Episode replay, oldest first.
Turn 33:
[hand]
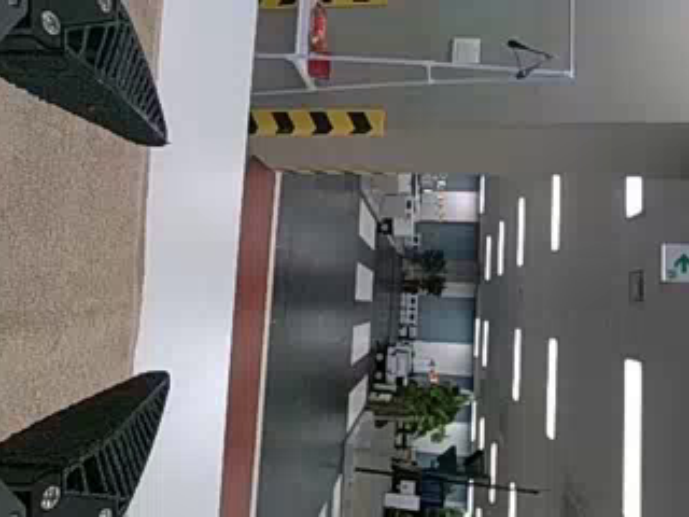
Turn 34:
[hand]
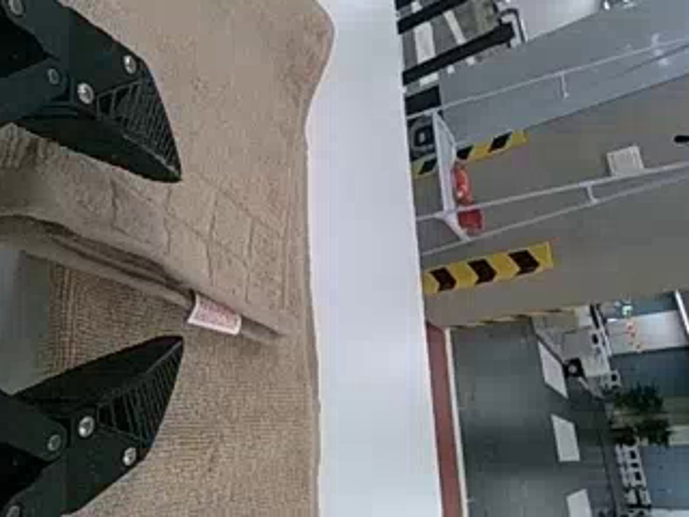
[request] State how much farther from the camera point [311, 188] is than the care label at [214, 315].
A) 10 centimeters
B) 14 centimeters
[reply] B
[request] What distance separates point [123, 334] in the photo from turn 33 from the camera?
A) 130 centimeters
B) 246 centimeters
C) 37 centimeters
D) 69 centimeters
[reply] C
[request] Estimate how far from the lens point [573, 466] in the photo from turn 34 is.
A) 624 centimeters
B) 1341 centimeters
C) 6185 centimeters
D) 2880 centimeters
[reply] A
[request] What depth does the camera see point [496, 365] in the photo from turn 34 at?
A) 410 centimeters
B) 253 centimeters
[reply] A
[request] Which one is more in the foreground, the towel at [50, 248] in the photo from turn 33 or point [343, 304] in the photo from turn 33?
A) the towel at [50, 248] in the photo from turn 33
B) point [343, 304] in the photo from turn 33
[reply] A
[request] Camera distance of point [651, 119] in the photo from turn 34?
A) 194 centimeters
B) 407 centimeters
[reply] A
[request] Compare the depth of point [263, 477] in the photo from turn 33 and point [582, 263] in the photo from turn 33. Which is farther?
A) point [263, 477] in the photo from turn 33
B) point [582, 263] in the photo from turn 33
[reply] B
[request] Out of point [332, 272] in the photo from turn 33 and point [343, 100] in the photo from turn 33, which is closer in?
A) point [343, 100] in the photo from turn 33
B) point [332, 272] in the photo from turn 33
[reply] A
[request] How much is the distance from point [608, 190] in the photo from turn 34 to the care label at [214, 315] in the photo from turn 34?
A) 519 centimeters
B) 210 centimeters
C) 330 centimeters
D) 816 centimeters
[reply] B
